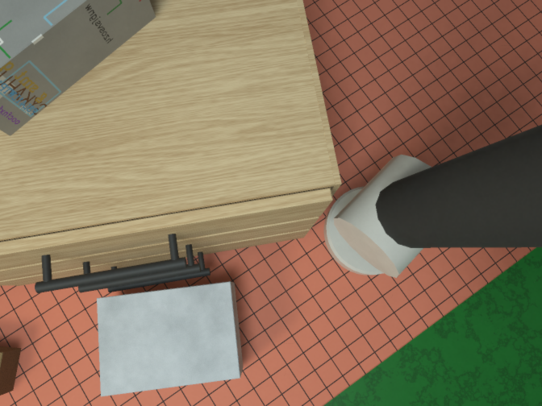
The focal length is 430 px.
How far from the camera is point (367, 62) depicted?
0.747 metres

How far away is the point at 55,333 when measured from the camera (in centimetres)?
64.7

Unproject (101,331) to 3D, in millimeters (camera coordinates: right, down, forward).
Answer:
(-225, 170, 567)

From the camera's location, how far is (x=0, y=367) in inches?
23.33

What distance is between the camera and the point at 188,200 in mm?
384

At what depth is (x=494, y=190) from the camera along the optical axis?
11.02 inches

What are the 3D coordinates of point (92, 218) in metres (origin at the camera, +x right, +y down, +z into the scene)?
(-0.158, 0.014, 0.379)

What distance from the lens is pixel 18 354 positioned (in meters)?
0.636

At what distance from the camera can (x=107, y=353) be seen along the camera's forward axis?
1.843ft

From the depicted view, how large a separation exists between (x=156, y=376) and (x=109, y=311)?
0.107 metres

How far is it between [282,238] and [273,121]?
0.263 metres

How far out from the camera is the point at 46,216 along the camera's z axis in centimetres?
37.8

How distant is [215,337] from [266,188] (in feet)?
0.894

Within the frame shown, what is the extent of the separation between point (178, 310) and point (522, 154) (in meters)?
0.453

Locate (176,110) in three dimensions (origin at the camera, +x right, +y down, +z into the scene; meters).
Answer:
(-0.089, -0.086, 0.401)

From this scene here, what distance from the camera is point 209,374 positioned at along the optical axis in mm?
559

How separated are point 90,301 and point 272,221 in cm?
36.4

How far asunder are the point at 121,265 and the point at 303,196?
346 mm
